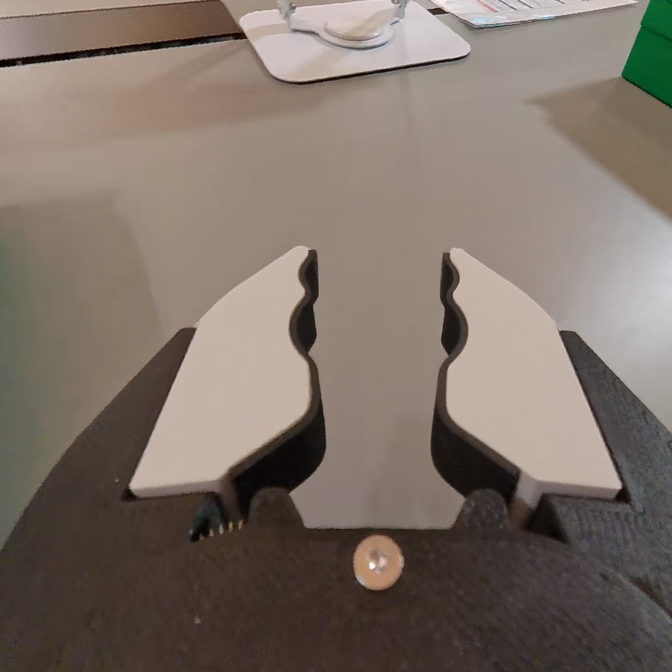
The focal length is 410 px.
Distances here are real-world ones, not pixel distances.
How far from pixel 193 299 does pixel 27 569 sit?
196 millimetres

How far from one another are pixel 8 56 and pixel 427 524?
52.9 centimetres

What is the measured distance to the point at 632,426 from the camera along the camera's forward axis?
0.07 m

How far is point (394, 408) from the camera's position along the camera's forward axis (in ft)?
0.69

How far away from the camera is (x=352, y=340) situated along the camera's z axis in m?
0.23

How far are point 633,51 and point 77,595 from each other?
54.8 centimetres

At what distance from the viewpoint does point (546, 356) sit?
0.267ft

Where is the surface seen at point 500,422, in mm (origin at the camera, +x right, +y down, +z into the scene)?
(29, 14, 71)

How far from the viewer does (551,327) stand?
88 millimetres

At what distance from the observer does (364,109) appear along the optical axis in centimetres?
34.7

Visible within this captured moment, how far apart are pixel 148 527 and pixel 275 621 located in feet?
0.08

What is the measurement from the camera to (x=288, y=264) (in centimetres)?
11.6

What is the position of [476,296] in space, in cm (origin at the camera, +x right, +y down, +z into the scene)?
(3.6, -1.0, 9.8)

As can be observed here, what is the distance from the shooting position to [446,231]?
0.27 metres

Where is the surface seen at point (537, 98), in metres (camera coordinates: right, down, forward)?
(0.199, -0.235, 0.357)

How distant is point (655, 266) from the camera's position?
9.81 inches
